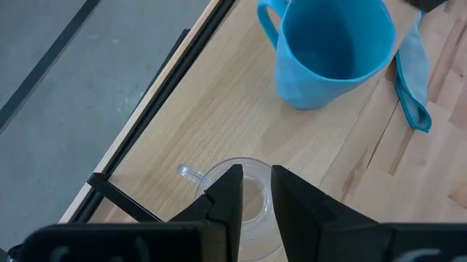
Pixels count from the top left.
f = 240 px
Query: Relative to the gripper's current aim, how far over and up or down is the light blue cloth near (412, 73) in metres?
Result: Right by 0.301 meters, up by 0.015 meters.
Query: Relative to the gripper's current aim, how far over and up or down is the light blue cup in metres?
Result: Right by 0.084 meters, up by 0.062 meters.
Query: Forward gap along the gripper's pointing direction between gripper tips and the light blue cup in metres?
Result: 0.150 meters.
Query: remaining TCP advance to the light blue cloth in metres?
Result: 0.329 meters.
